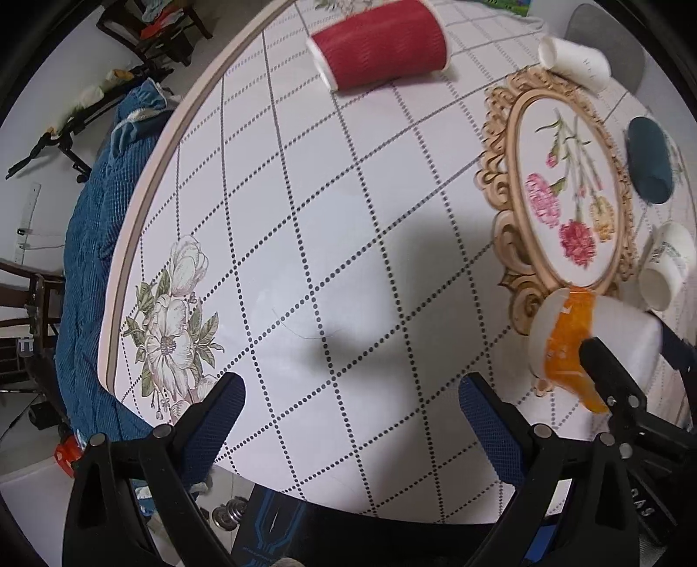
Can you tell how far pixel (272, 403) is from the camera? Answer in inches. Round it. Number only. 7
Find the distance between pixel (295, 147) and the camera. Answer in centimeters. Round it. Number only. 20
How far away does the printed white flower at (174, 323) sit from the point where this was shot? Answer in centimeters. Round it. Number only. 20
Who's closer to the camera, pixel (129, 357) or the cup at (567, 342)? cup at (567, 342)
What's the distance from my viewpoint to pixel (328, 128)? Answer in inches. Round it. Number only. 8
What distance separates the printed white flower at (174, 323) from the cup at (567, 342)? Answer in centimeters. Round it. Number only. 30
